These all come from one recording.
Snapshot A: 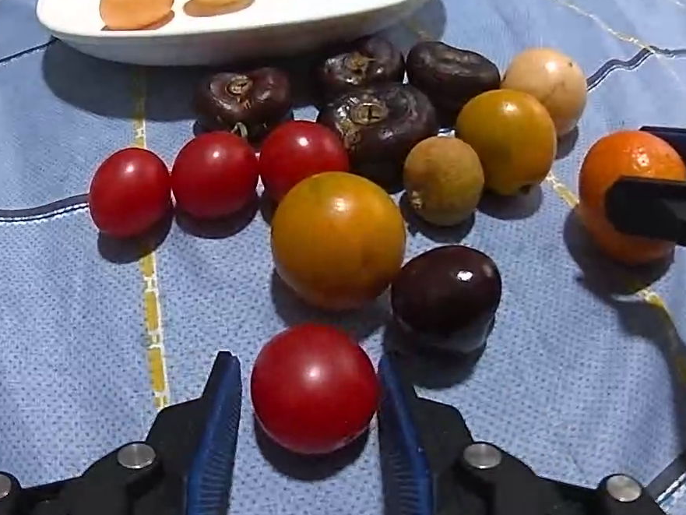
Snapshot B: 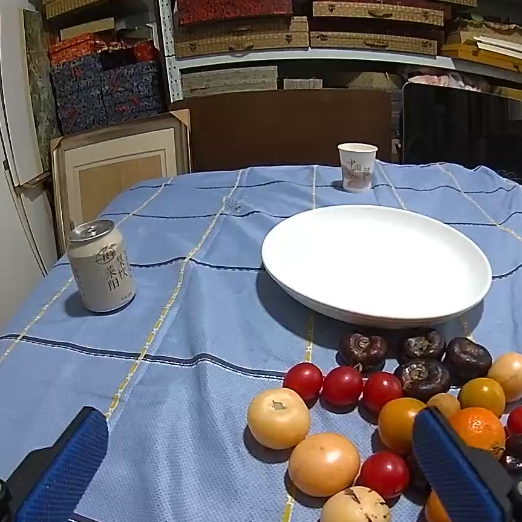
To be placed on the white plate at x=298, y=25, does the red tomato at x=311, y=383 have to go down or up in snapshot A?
Up

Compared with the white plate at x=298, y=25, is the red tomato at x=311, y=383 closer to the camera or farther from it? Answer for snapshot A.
Closer

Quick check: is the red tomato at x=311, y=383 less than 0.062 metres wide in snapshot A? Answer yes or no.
Yes

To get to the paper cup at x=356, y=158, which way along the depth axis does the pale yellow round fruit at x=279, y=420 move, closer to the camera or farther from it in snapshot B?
Farther

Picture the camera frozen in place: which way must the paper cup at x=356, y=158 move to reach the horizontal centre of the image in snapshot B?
Left

